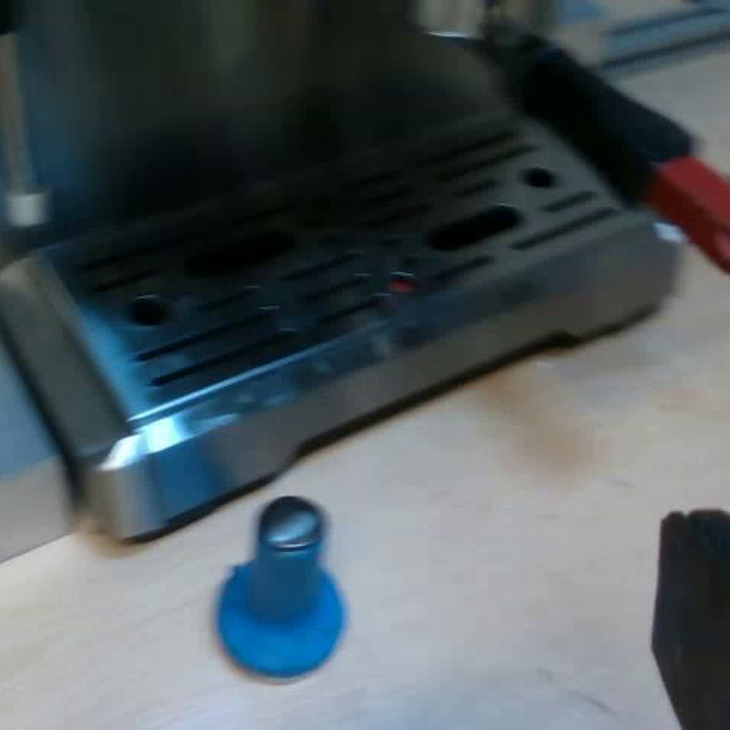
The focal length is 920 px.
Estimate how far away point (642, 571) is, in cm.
39.1
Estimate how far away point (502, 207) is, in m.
0.466
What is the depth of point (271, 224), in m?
0.445
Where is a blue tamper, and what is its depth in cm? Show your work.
Pixel: (279, 607)
Opposite edges: (239, 566), (342, 617)
Apparent size = √((342 − 239)² + (617 − 566)²) = 115 px
Physical size ≈ 4.4 cm
Depth = focal length × physical size / apparent size = 920 × 4.4 / 115 = 35.2 cm
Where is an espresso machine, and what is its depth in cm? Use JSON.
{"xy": [248, 224], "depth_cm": 44.4}
